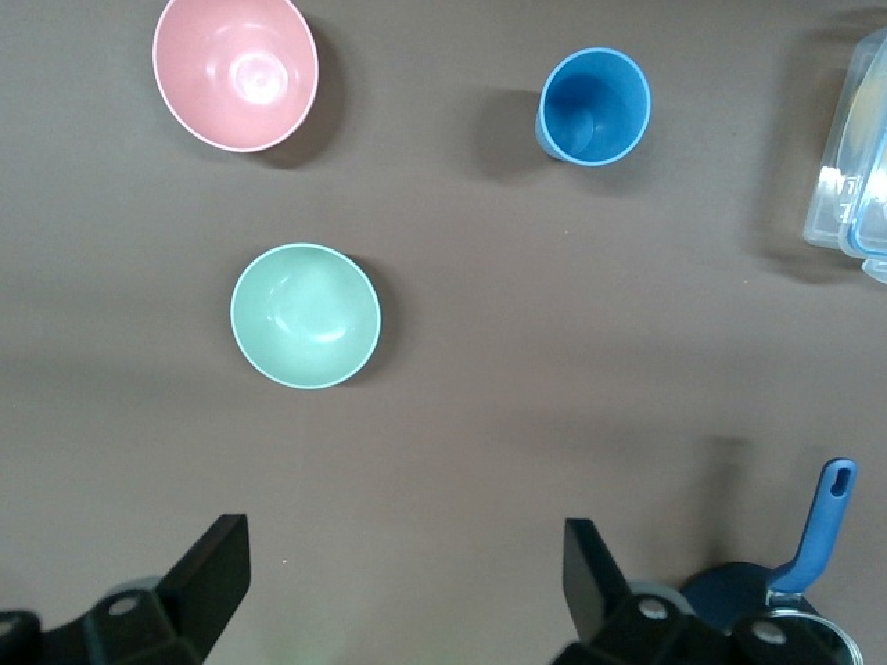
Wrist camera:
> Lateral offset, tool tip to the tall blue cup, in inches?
5.9 in to the right.
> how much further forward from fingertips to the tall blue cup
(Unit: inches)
About 14.1 in.
